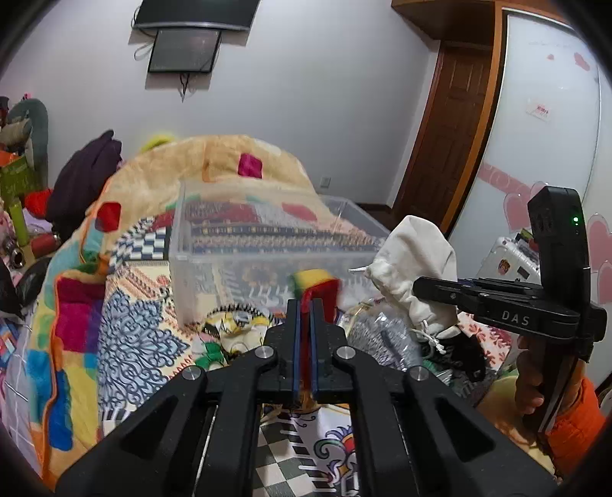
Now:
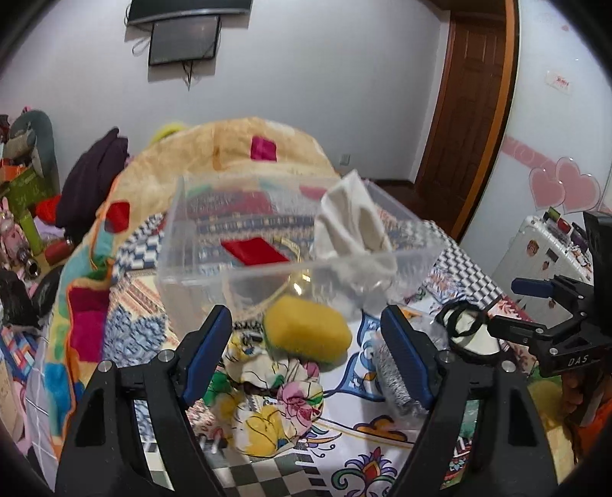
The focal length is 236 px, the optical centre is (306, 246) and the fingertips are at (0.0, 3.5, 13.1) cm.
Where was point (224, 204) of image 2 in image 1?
[215, 212]
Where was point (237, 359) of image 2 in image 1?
[231, 331]
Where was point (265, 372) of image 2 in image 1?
[253, 344]
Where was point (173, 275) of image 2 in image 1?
[185, 254]
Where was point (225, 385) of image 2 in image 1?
[219, 355]
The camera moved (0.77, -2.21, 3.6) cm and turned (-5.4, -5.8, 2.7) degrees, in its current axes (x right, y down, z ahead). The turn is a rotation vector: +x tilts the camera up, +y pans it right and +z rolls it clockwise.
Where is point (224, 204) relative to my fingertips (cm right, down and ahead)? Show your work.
Same point in image 1: (215, 212)
Lens distortion: too large to triangulate
Depth by eye ~ 29.3 cm
Right of the camera ~ -10.7 cm
Down from the camera ~ -5.6 cm
From the fingertips = (right, down, depth) - fingertips = (-10.7, -5.6, 29.3) - (0.0, 3.5, 13.1) = (-10.7, -9.1, 16.2) cm
Would the fingertips close on that exact spot? no
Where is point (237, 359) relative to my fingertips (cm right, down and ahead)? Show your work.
Same point in image 1: (231, 331)
Lens distortion: too large to triangulate
Depth by eye ~ 13.3 cm
Right of the camera ~ -4.4 cm
Down from the camera ~ 7.1 cm
From the fingertips = (right, down, depth) - fingertips = (-4.4, 7.1, 13.3) - (0.0, 3.5, 13.1) = (-4.4, 3.6, 0.2) cm
Would the fingertips close on that exact spot? no
